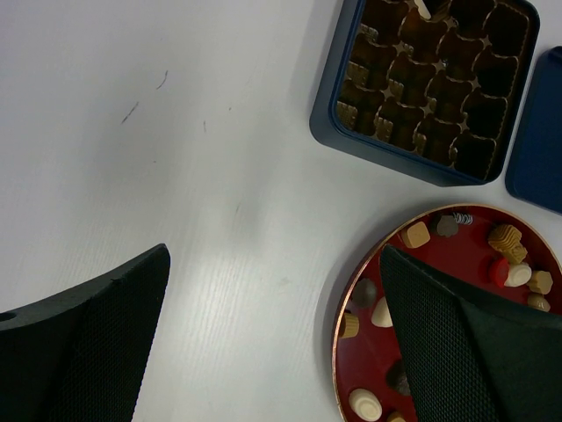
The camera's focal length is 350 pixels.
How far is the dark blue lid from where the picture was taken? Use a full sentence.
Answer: The dark blue lid sits 40.5 centimeters from the camera.
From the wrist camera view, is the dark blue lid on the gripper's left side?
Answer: Nope.
